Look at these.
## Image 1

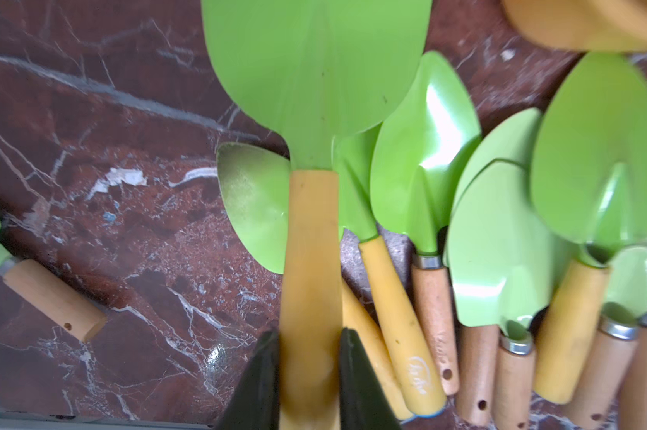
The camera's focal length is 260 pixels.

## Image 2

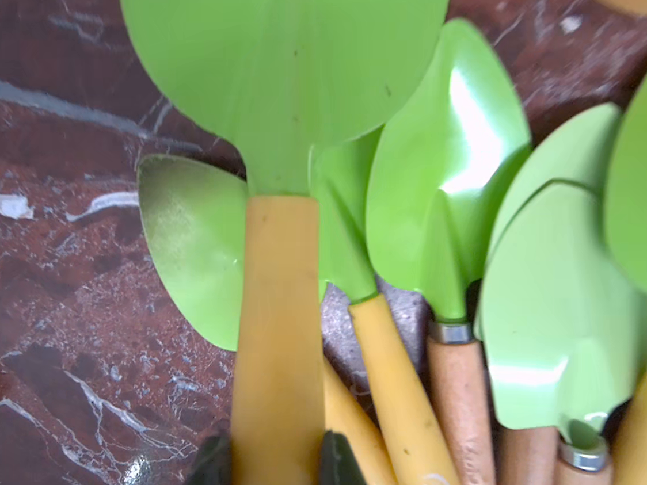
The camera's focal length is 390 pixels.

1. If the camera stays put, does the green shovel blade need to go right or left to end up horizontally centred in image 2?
left
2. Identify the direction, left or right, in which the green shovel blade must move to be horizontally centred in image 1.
left
